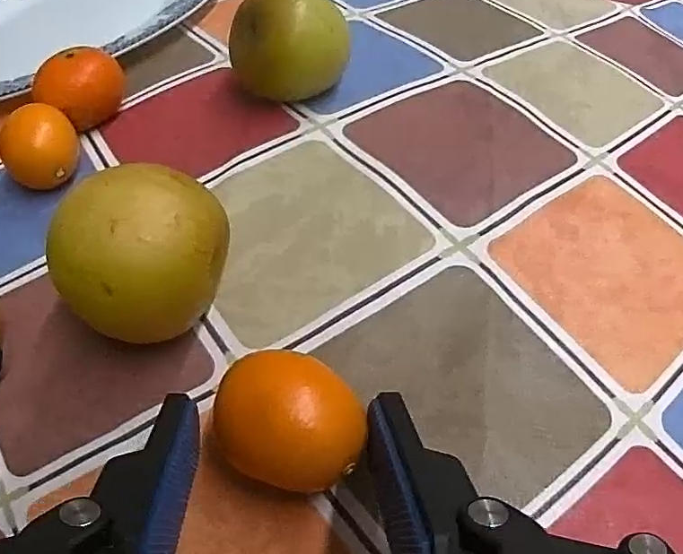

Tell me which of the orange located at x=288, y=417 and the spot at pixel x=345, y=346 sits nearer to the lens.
Pretty sure it's the orange located at x=288, y=417.
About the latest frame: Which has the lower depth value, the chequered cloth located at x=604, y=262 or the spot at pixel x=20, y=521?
The spot at pixel x=20, y=521, it seems.
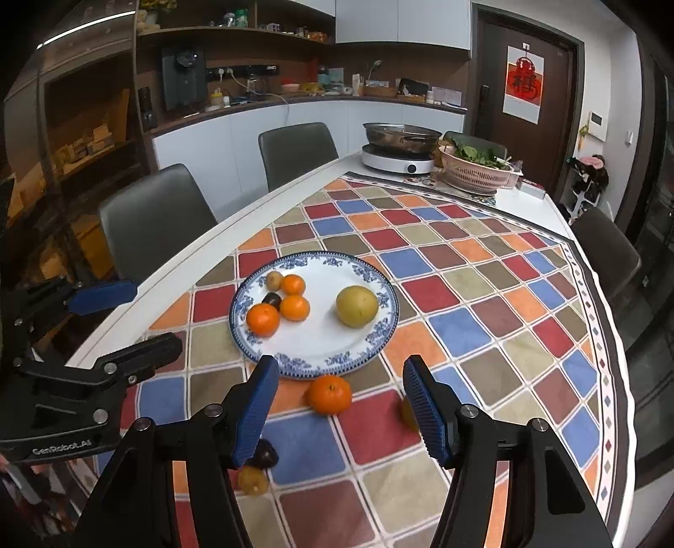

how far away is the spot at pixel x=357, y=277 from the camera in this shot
Maybe 37.3cm.
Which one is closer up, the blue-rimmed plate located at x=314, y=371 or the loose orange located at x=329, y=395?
Looks like the loose orange.
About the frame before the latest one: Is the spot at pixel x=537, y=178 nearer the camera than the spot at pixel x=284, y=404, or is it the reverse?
The nearer one is the spot at pixel x=284, y=404.
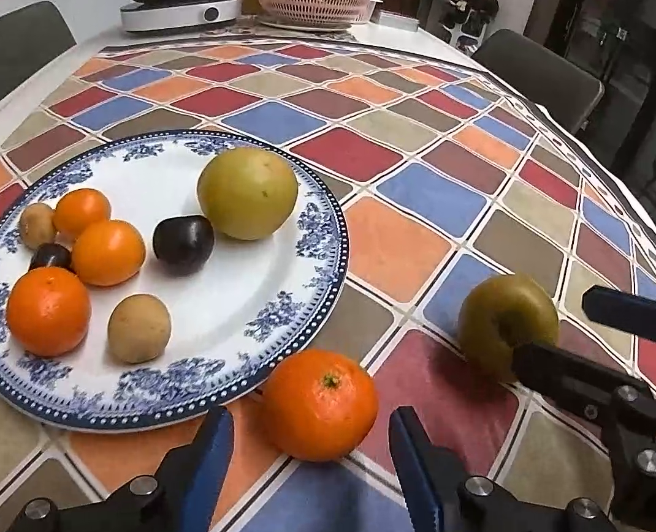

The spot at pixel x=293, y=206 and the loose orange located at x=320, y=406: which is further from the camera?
The spot at pixel x=293, y=206 is further.
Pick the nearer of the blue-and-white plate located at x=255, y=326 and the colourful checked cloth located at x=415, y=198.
The blue-and-white plate is closer to the camera.
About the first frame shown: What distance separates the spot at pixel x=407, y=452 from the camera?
Estimated at 9.8cm.
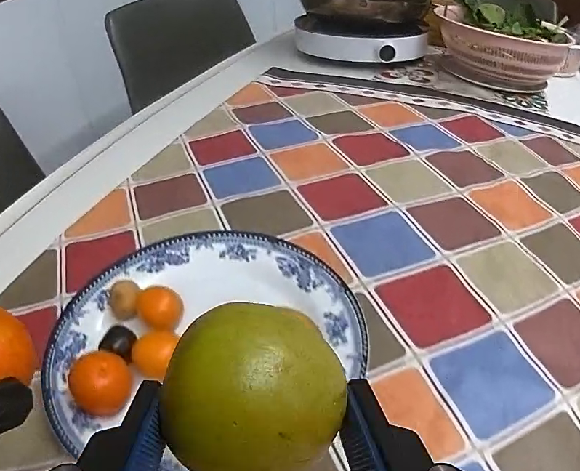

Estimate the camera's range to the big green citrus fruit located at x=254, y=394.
It's roughly 9.2cm from the lens.
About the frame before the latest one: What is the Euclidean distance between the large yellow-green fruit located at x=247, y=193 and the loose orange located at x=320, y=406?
It's about 10.2cm.
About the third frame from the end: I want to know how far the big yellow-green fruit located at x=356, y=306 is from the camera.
Roughly 28.6cm from the viewpoint.
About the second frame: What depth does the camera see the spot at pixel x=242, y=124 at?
I'd say 94.5cm.
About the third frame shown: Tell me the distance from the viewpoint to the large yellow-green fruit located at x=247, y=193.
That's 16.8cm.
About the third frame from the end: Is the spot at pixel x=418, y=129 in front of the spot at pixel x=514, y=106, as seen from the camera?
yes
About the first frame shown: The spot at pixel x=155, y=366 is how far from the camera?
14.6cm from the camera.
